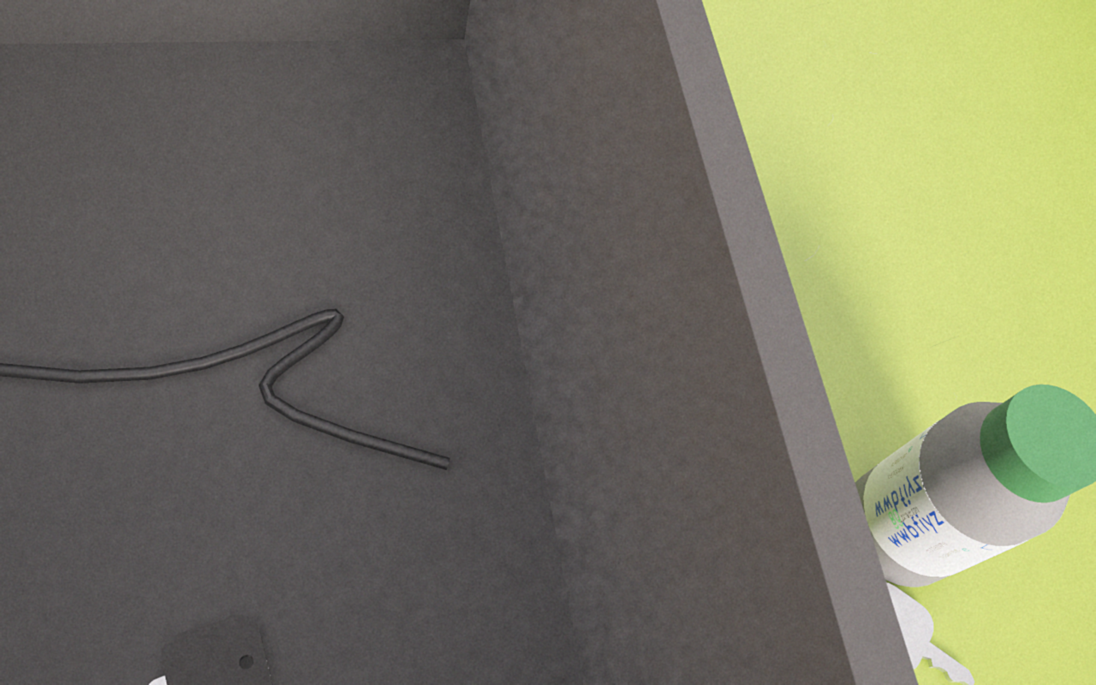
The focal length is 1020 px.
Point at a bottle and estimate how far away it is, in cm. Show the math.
Position in the image: (978, 483)
Opposite edges: (951, 411), (1013, 546)
Size in the image = sqrt((1013 - 951)^2 + (546 - 411)^2) = 149 px
Physical size: about 4.2 cm
Depth = focal length * physical size / size in the image = 1020 * 4.2 / 149 = 28.8 cm
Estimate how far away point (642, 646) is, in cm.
24.6
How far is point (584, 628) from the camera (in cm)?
29.9
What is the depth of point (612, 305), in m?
0.247
